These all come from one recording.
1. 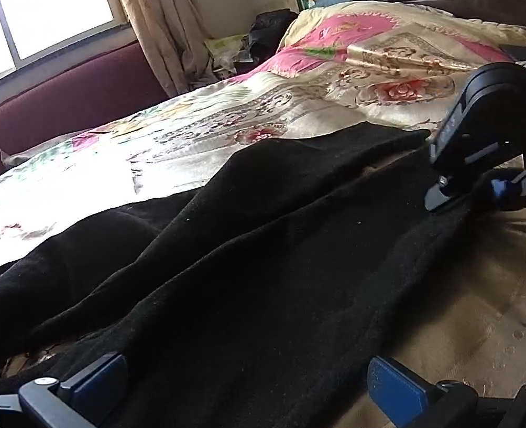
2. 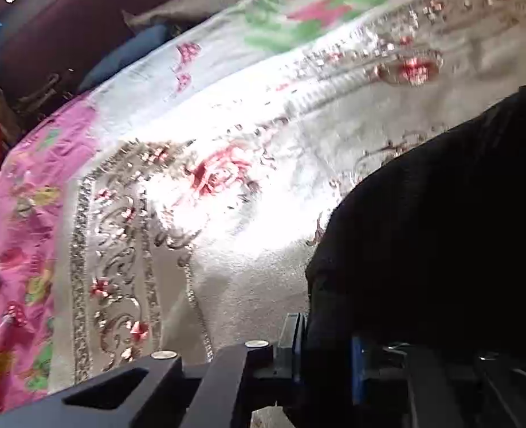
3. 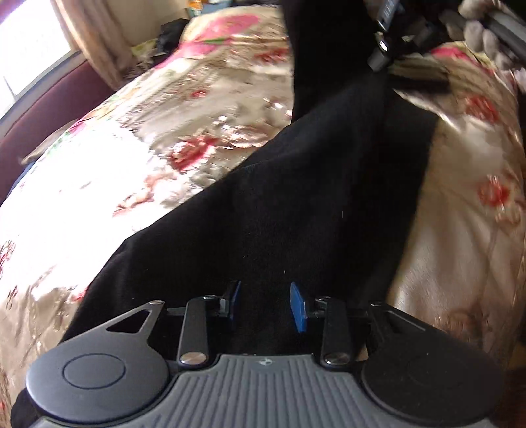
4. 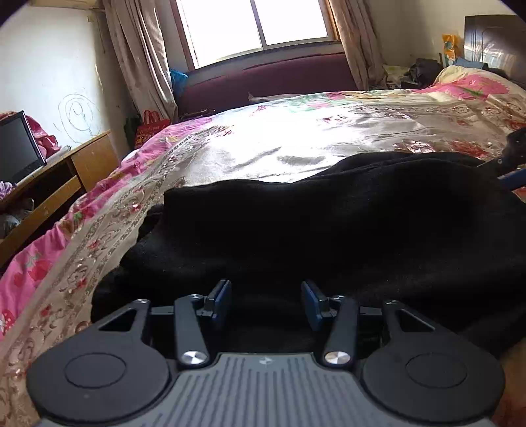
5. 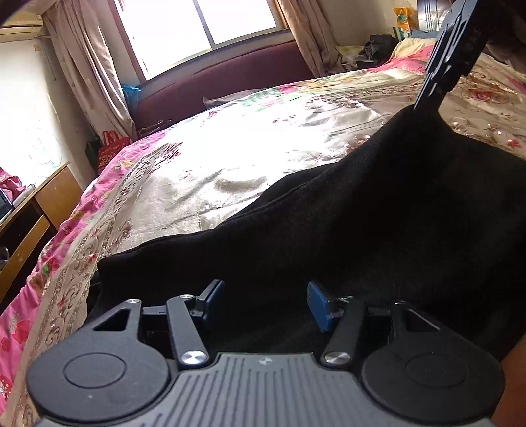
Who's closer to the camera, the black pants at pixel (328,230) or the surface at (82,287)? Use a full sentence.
Weighing the black pants at pixel (328,230) against the surface at (82,287) for camera distance, the nearer is the black pants at pixel (328,230).
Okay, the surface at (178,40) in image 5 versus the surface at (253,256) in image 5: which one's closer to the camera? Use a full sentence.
Of the surface at (178,40) in image 5 and the surface at (253,256) in image 5, the lower depth value goes to the surface at (253,256) in image 5.
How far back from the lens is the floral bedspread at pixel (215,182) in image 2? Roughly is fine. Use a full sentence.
Relative to the camera, the floral bedspread at pixel (215,182) in image 2 sits at a depth of 432 mm.
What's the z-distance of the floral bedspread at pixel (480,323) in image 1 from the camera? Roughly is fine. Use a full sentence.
Relative to the camera, the floral bedspread at pixel (480,323) in image 1 sits at a depth of 170 mm.
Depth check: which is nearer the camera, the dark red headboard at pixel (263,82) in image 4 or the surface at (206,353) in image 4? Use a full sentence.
Between the dark red headboard at pixel (263,82) in image 4 and the surface at (206,353) in image 4, the one more in the foreground is the surface at (206,353) in image 4.
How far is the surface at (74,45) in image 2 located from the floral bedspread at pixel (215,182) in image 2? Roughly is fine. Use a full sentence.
The Euclidean distance from the surface at (74,45) in image 2 to the floral bedspread at pixel (215,182) in image 2 measures 1526 mm.
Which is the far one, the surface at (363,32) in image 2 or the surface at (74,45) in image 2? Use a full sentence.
Measured from the camera, the farther of the surface at (363,32) in image 2 and the surface at (74,45) in image 2 is the surface at (74,45) in image 2.
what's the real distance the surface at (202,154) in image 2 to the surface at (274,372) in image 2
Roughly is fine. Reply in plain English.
Straight-line distance, the surface at (202,154) in image 2 to the surface at (274,372) in image 2: 409 mm.
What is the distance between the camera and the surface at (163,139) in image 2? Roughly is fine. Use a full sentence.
The surface at (163,139) in image 2 is at a depth of 567 mm.
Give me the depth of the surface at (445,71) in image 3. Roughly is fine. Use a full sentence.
The estimated depth of the surface at (445,71) in image 3 from the camera is 285 mm.
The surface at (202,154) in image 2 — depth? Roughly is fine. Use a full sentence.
The surface at (202,154) in image 2 has a depth from the camera of 487 mm.
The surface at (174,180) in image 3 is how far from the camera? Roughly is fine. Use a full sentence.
The depth of the surface at (174,180) in image 3 is 323 mm.
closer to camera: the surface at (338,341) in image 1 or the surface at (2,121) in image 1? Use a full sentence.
Between the surface at (338,341) in image 1 and the surface at (2,121) in image 1, the one more in the foreground is the surface at (338,341) in image 1.
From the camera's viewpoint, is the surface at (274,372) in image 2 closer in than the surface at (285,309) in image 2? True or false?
true
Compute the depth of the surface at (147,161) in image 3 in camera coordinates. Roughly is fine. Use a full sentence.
The depth of the surface at (147,161) in image 3 is 373 mm.
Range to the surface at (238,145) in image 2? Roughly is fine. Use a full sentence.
From the lens, the surface at (238,145) in image 2 is about 473 mm away.
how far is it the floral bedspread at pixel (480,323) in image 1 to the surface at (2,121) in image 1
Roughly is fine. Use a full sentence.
Taking depth into account, the floral bedspread at pixel (480,323) in image 1 and the surface at (2,121) in image 1 are 2085 mm apart.
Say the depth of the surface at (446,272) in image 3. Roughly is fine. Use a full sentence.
The estimated depth of the surface at (446,272) in image 3 from the camera is 165 mm.
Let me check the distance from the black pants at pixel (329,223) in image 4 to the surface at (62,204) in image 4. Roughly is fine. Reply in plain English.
Straight-line distance, the black pants at pixel (329,223) in image 4 to the surface at (62,204) in image 4: 1163 mm.
